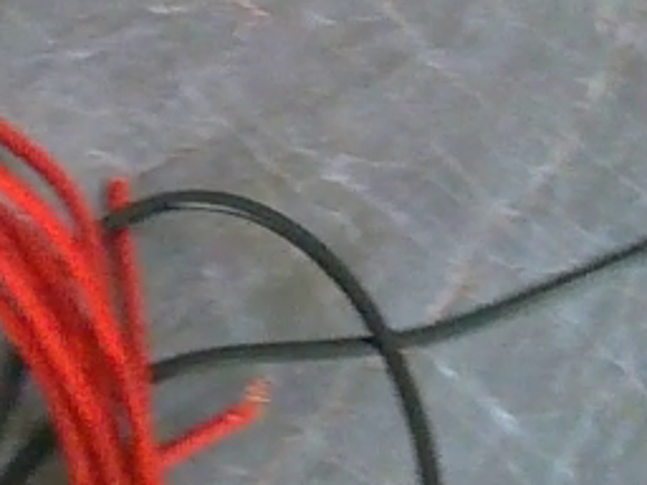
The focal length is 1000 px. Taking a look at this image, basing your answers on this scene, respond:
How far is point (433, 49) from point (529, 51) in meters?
0.03

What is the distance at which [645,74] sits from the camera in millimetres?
235

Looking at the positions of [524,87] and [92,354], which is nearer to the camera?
[92,354]

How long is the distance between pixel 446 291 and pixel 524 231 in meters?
0.02

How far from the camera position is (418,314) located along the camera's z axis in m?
0.19

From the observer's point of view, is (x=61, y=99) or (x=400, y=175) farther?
(x=400, y=175)

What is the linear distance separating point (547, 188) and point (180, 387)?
0.301 feet

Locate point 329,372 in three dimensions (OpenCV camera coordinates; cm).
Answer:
(0.1, 2.3, 17.6)

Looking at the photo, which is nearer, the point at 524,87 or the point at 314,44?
the point at 314,44

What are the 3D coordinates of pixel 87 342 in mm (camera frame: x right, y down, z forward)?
(-35, 15, 144)

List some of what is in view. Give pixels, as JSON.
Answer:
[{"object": "thin black cable", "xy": [372, 319]}]

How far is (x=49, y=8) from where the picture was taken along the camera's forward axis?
0.17 metres

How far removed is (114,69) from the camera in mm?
169

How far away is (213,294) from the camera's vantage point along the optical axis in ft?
0.55

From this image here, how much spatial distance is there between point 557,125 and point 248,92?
0.234ft

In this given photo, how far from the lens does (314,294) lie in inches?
7.02

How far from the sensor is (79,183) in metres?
0.16

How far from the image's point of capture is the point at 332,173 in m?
0.19
